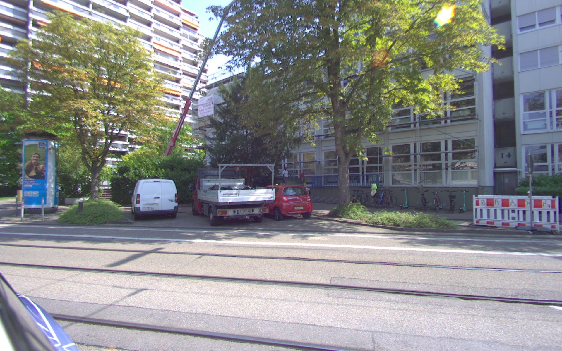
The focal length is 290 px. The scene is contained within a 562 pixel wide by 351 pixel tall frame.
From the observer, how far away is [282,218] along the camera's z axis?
11.9 metres

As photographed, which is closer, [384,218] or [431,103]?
[384,218]

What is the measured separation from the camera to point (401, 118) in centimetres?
2027

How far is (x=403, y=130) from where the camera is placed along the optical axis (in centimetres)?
1983

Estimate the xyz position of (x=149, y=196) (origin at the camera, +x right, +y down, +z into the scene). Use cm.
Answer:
(-539, 93, 1236)

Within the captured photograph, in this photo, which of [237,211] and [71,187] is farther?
[71,187]

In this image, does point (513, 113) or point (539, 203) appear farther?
point (513, 113)

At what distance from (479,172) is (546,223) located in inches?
365

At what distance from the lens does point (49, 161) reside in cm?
1569

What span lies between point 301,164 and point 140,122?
15313 mm

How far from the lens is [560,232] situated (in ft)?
27.7

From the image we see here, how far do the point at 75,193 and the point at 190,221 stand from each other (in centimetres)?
1488

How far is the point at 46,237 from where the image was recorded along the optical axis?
786 cm

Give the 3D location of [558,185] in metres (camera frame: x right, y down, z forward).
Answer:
(14.27, 0.56, 14.79)

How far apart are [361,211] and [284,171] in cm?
1312

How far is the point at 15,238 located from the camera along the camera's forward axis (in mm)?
7846

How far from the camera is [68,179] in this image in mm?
21048

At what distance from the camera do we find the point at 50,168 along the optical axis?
15709 millimetres

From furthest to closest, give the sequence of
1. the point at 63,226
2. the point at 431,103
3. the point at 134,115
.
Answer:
the point at 134,115 > the point at 431,103 > the point at 63,226

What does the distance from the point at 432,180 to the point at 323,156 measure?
826 cm

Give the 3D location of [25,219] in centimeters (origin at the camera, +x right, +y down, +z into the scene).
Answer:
(-1103, 191, 1283)

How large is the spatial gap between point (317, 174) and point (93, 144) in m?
15.8

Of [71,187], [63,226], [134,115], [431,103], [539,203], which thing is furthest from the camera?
[71,187]
